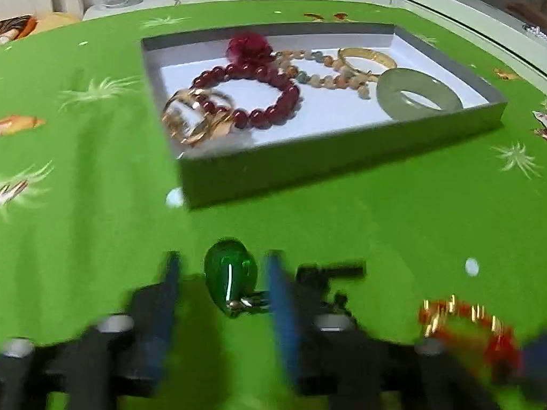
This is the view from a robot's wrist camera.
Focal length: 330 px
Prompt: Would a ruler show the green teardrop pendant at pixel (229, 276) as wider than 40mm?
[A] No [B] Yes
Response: [A]

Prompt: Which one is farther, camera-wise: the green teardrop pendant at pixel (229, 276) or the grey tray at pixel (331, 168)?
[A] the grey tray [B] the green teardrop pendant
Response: [A]

